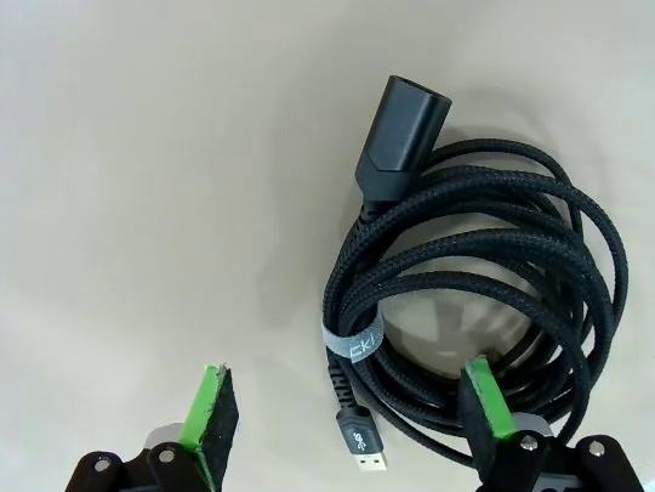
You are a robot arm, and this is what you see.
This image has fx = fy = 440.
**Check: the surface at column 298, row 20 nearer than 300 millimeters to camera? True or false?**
true

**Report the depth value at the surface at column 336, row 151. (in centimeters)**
Maybe 14.0 centimeters.

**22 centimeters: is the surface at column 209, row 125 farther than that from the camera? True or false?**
false

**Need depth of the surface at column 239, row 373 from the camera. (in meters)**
Estimated at 0.170 meters.

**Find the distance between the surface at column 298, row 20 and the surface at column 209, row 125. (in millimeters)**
About 44 millimeters.

